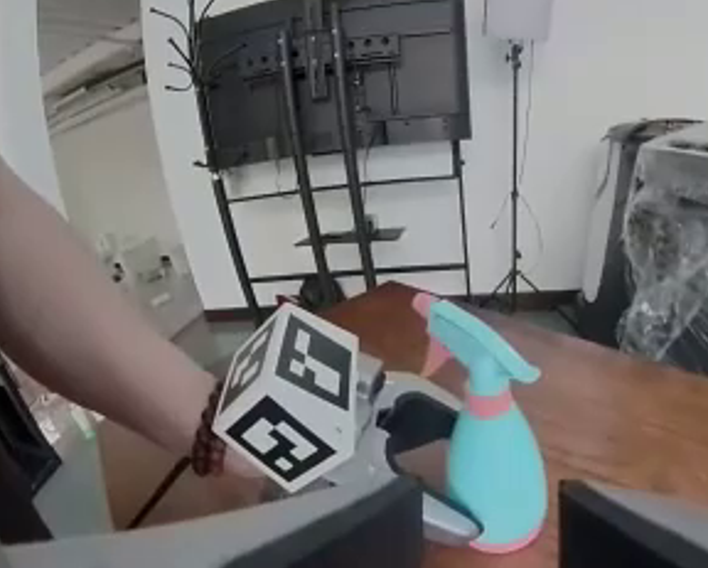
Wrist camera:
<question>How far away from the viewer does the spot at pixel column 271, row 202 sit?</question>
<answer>roughly 185.7 centimeters</answer>
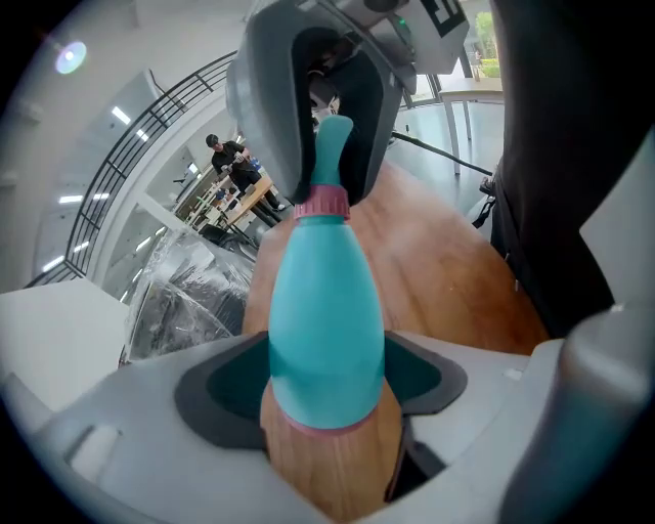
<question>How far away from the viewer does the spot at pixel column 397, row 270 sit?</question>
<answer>roughly 25.2 centimeters</answer>
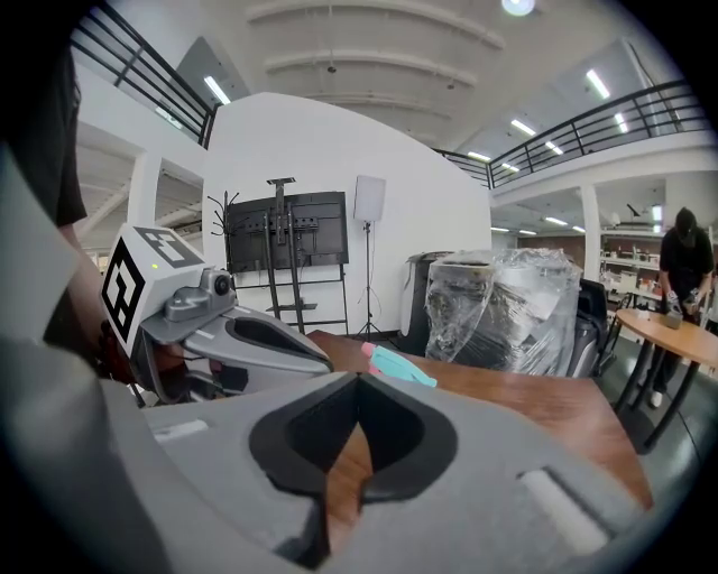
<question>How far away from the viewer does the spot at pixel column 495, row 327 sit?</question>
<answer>roughly 47.1 centimeters</answer>
